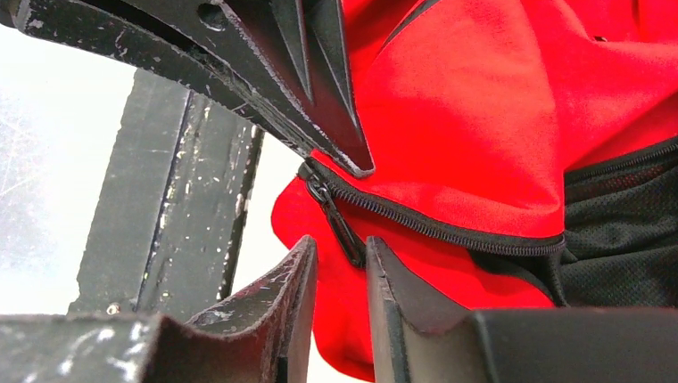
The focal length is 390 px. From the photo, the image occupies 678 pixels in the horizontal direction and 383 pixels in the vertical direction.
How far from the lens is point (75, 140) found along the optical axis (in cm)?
32.8

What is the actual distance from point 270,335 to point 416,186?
0.358 feet

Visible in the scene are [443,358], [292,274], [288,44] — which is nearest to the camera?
[443,358]

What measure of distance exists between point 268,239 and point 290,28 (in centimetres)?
18.4

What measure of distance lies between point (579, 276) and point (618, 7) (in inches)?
6.92

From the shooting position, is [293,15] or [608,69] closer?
[293,15]

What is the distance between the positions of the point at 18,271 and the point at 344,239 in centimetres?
30.0

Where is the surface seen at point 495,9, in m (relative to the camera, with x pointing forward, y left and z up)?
(0.211, -0.087, 0.102)

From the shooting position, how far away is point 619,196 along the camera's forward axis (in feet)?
0.78

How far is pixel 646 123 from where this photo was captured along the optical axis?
0.24 meters

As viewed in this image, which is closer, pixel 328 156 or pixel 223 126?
pixel 328 156

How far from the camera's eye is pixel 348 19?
11.14 inches

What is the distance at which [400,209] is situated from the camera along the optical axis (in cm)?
15.0

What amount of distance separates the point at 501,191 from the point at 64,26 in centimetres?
17.4

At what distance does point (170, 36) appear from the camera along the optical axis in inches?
5.04

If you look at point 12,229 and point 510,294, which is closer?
point 510,294

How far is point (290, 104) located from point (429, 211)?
6.9cm

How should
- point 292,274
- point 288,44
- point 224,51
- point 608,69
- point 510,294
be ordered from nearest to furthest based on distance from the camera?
point 292,274
point 224,51
point 288,44
point 510,294
point 608,69

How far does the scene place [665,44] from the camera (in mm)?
216

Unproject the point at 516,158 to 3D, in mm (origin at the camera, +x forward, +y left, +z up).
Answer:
(175, -82, 15)

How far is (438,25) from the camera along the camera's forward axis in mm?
224

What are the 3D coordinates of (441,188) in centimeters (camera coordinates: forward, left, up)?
(17.0, -4.5, 0.1)

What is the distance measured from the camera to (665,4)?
225mm
